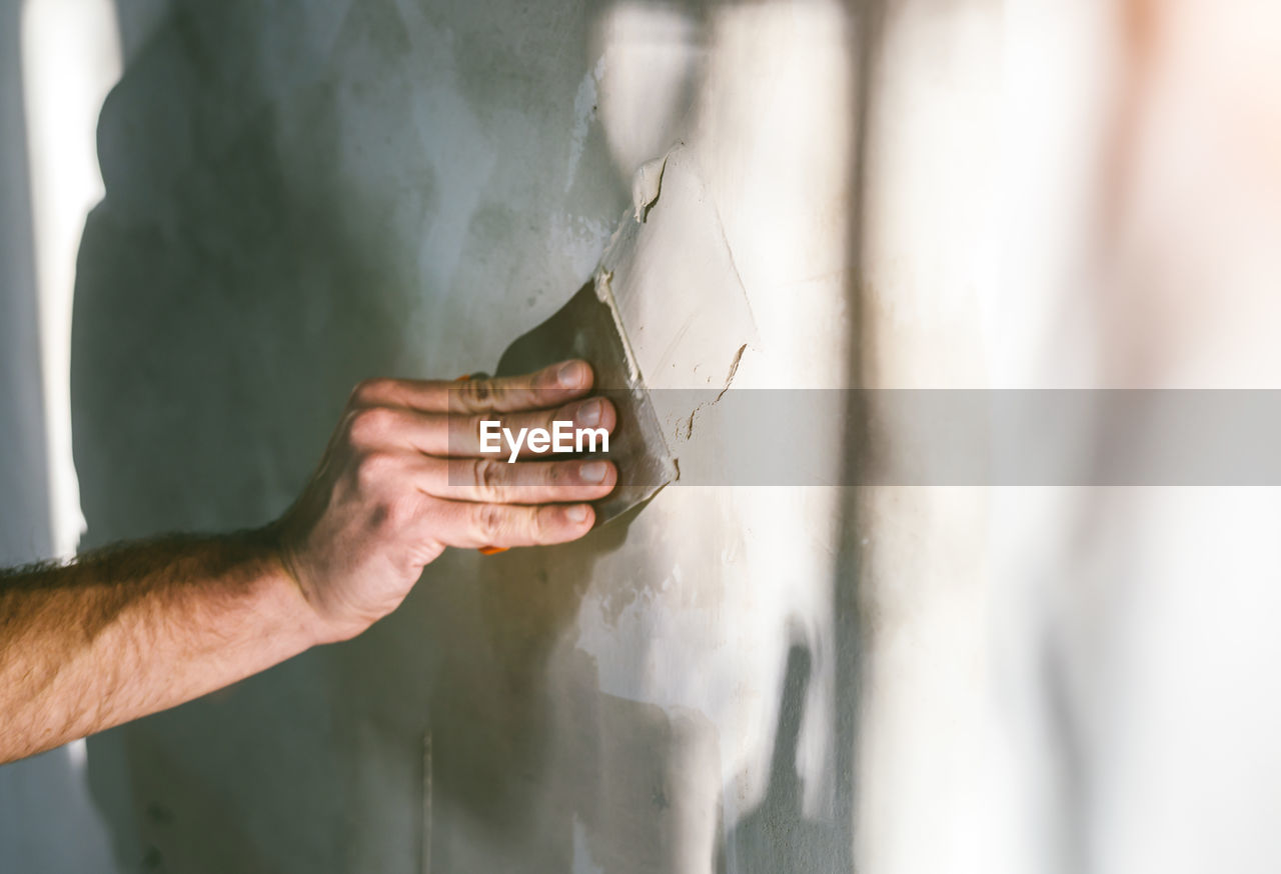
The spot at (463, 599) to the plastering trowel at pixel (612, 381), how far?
0.191 m

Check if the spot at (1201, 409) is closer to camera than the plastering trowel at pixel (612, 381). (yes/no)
Yes

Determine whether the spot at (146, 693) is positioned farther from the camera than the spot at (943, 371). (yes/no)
Yes

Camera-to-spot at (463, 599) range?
0.549 m

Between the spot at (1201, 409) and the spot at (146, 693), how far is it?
0.571 m

